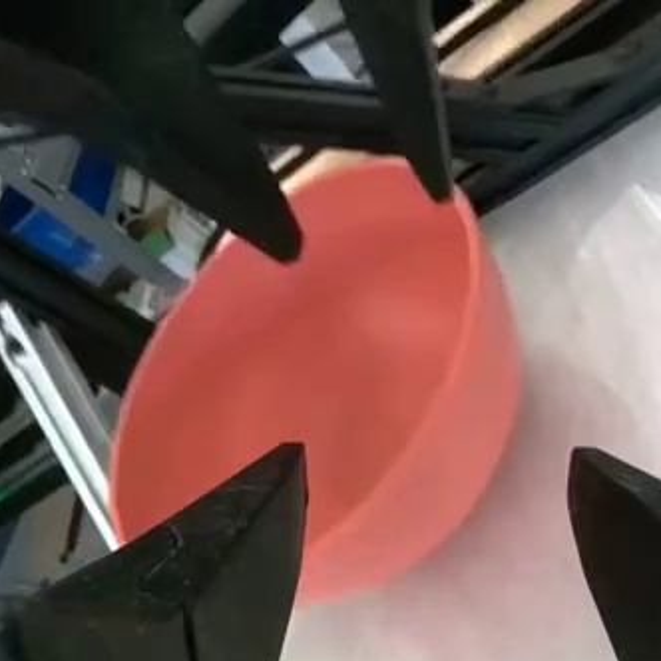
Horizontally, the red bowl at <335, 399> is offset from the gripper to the left.
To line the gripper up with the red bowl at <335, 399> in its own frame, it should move 2.9 centimeters left and 5.0 centimeters down.
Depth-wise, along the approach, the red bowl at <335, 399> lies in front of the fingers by 14.3 centimeters.
